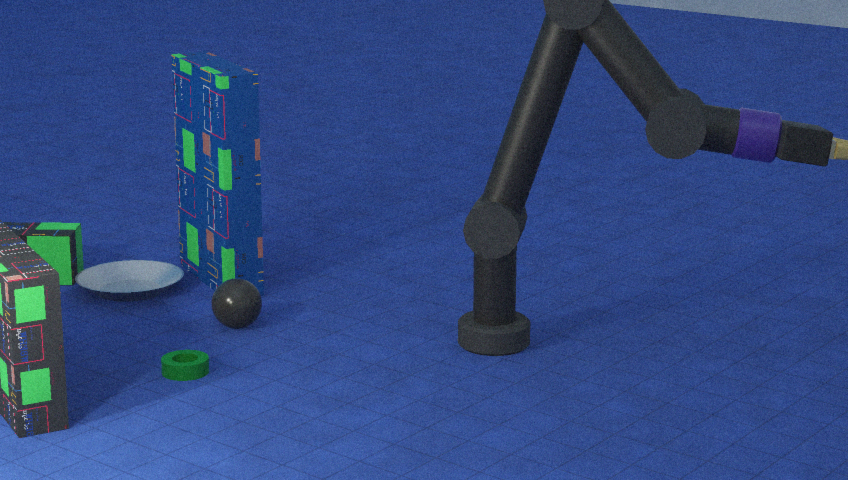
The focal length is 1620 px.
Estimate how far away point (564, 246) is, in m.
2.519
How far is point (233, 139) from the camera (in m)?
2.199
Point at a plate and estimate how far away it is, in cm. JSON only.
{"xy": [129, 279], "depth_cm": 234.0}
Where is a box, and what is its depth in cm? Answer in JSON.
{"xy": [218, 169], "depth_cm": 222.1}
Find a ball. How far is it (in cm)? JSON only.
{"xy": [236, 303], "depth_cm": 211.2}
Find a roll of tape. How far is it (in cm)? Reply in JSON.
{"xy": [185, 365], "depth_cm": 196.5}
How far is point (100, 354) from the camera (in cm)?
205.5
